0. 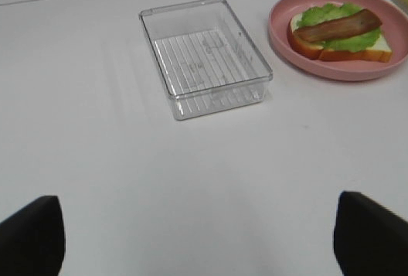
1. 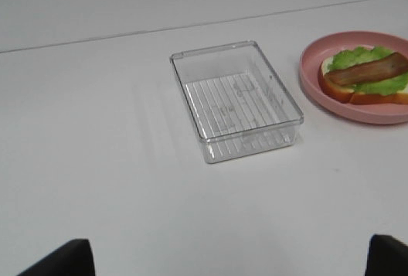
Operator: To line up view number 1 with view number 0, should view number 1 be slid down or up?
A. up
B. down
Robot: A
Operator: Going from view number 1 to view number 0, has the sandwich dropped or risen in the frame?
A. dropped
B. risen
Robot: B
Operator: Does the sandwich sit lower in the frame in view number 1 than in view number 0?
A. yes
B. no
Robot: A
